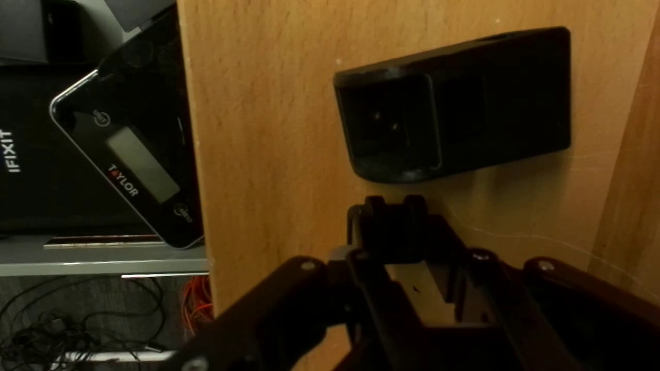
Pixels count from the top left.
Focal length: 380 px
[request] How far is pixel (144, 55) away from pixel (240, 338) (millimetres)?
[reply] About 246 mm
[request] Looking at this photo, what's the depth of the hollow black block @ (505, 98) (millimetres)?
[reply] About 133 mm
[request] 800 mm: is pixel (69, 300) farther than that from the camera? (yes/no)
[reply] Yes
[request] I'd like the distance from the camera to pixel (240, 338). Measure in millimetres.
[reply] About 89 mm
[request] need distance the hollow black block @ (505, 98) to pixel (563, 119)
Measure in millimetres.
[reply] About 25 mm
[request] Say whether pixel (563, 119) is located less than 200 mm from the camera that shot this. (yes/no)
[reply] Yes
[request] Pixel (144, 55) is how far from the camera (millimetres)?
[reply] About 267 mm
